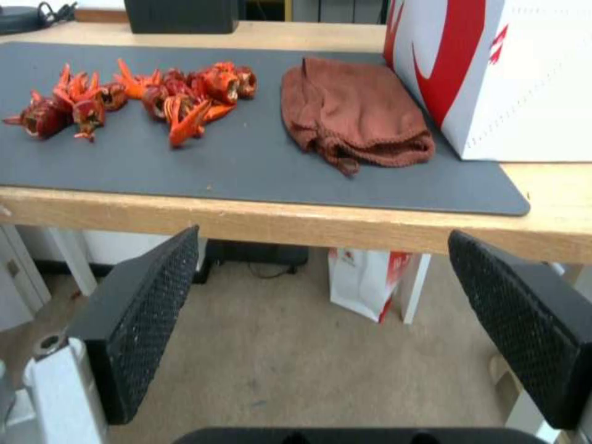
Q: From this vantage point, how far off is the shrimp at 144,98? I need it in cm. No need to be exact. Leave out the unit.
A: 34
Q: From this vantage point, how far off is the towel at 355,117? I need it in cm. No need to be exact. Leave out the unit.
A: 33
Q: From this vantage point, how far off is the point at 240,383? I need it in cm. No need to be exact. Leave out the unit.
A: 99
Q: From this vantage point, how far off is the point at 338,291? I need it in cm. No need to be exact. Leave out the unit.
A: 117
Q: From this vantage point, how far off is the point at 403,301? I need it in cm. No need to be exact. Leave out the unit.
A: 113
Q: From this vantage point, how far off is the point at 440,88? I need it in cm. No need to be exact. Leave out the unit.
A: 31
